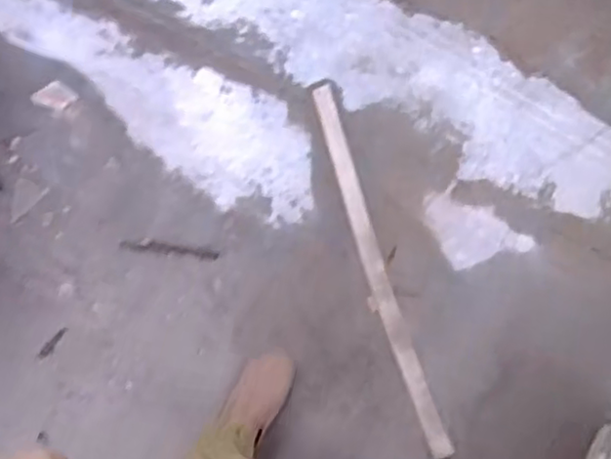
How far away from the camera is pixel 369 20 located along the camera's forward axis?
131.6 centimetres

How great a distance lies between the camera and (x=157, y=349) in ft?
3.573

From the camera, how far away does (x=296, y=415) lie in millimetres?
1128

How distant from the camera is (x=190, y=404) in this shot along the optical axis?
1.064m

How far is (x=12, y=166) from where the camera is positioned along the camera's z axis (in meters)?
1.072

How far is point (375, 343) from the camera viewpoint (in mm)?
1182

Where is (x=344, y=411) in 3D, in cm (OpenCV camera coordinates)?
(6.5, 30.6, 115.2)

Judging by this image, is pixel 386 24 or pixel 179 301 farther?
pixel 386 24

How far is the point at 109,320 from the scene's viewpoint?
1.087 metres

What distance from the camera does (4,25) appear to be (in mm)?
1124

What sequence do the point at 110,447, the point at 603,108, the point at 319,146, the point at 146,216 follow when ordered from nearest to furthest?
the point at 110,447
the point at 146,216
the point at 319,146
the point at 603,108

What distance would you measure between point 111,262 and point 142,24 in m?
0.433

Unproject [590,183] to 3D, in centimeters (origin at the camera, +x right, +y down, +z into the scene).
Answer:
(57.5, -9.4, 135.0)

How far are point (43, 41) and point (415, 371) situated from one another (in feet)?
2.832

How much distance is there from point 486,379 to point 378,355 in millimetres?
210

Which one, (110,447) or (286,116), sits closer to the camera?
(110,447)

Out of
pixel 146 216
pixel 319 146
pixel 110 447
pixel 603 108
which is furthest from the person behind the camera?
pixel 603 108

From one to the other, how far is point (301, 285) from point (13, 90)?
57.9 centimetres

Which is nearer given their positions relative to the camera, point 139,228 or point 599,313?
point 139,228

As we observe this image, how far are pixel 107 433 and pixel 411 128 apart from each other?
2.491 ft

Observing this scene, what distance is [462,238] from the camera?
1273mm

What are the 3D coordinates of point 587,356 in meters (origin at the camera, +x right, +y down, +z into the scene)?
(0.534, 0.240, 1.286)

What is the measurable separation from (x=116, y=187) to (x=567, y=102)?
92.4 cm
